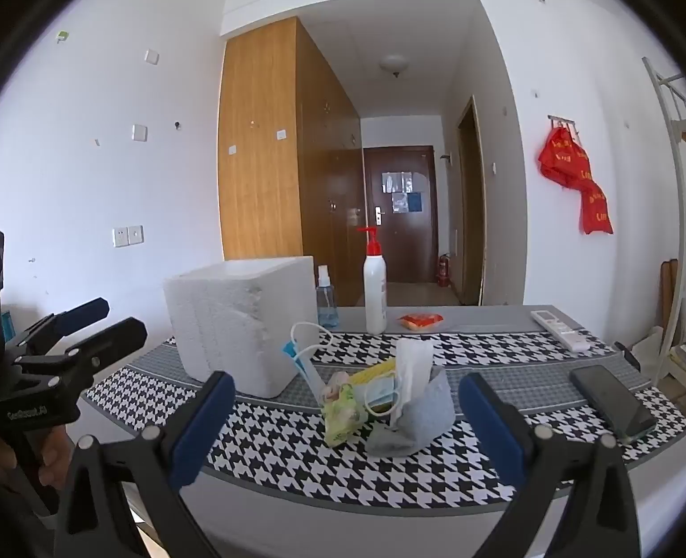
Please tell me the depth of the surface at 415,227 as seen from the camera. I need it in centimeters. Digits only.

383.4

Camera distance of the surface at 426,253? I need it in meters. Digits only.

3.873

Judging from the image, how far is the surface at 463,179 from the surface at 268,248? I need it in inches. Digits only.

83.4

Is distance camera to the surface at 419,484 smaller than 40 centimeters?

yep

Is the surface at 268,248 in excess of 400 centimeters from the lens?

nope

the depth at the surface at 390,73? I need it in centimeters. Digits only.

225.9

